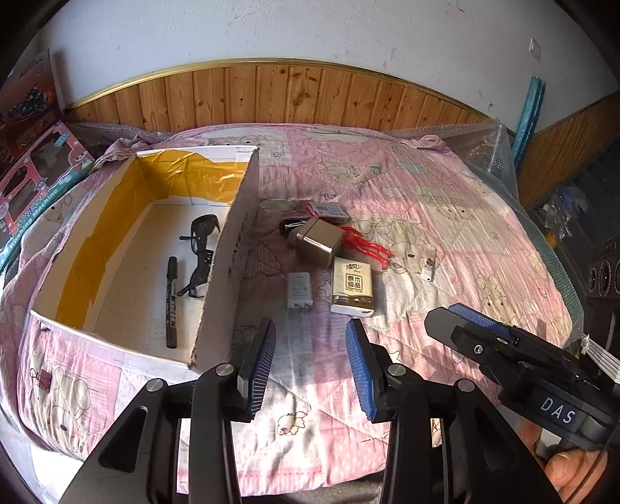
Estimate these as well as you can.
closest to lens, the marker at 171,300 or the flat packet at 329,211 = The marker
distance from camera to the box at 229,248 = 224 millimetres
the pink bed at 445,202 vs the tissue pack at 352,287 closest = The tissue pack
the charger at 299,289 range from camera = 297 millimetres
closer to viewer the point at 252,428 vs the red clip at 366,246 = The point at 252,428
the point at 376,85 rearward offset from the tan case at 319,242 = 266 millimetres
depth of the small tube at 428,266 = 364 millimetres
